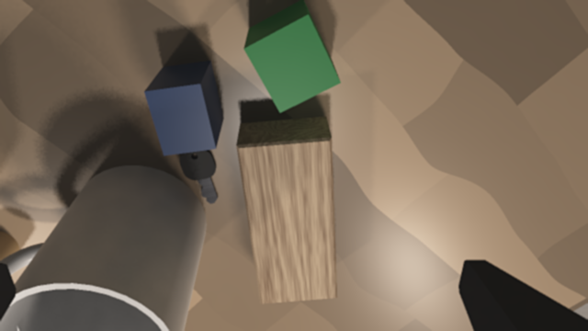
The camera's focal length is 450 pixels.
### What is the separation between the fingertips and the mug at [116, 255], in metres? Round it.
About 0.13 m

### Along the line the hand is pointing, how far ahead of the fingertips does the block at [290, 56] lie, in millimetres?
About 129 mm

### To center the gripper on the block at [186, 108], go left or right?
Left

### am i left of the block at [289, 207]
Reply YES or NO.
YES

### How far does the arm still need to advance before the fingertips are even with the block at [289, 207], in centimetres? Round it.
About 14 cm

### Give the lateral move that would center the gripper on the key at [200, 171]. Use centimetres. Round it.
4 cm left

